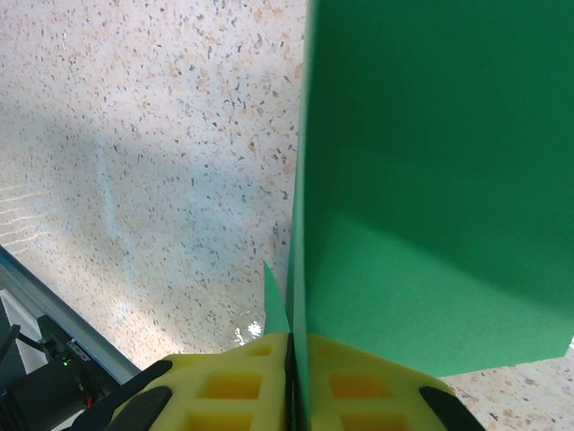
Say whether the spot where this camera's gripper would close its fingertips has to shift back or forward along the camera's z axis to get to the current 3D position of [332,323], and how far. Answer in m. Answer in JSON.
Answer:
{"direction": "forward", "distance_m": 0.042}

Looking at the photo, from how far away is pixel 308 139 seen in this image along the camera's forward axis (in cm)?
11.8

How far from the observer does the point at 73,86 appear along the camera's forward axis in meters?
0.23

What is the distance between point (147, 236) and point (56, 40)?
13.7cm

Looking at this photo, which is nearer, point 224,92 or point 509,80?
point 509,80

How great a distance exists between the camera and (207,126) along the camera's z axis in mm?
160

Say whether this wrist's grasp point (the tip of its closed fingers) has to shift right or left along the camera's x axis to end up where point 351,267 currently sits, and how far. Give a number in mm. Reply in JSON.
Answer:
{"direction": "right", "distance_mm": 21}

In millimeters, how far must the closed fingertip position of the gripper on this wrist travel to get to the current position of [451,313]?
53

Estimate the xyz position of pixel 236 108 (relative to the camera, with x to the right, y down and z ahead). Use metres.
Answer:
(-0.022, -0.046, 0.146)

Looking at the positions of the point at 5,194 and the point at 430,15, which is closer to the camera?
the point at 430,15

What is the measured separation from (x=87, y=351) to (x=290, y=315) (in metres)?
0.33

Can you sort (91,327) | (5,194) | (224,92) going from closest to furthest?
1. (224,92)
2. (91,327)
3. (5,194)

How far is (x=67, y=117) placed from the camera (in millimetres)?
244

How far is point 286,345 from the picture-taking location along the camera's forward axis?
0.262 ft

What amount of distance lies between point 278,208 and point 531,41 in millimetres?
98

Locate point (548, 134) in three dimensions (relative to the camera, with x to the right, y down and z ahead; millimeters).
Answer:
(62, -20, 83)

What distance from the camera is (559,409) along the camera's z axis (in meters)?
0.10

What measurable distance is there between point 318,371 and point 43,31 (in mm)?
277

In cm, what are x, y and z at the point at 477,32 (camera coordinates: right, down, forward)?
(4.6, -4.6, 8.5)

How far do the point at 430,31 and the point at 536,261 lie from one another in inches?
2.61

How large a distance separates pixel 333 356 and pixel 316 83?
8.1 cm

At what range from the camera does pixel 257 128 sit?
143 millimetres

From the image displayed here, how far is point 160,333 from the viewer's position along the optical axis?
25.4 cm

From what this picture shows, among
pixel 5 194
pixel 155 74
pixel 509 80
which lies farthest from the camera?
pixel 5 194

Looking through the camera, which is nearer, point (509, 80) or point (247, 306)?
point (509, 80)

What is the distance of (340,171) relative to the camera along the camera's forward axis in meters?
0.12

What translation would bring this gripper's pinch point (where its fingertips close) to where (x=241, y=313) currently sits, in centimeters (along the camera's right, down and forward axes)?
(-2.6, 1.5, 9.3)
